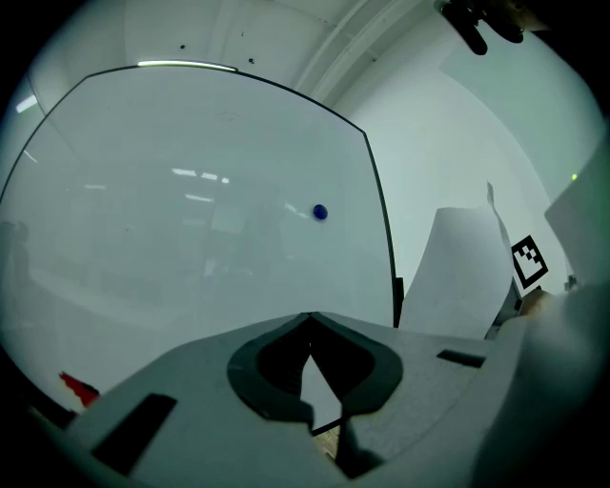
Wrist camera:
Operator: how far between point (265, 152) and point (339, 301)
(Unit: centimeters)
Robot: About 30.4 cm apart.
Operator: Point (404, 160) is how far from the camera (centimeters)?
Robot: About 73.8 cm from the camera.
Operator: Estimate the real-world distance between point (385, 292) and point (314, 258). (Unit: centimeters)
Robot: My estimate is 21.5 cm.
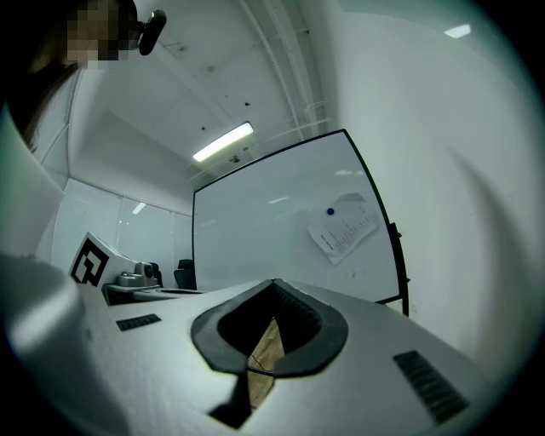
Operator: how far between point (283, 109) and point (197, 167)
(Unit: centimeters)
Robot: About 287.2 cm apart.
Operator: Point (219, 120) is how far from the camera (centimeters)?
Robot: About 209.3 cm from the camera.
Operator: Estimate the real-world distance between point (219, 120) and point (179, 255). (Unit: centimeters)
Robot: My estimate is 312.6 cm.
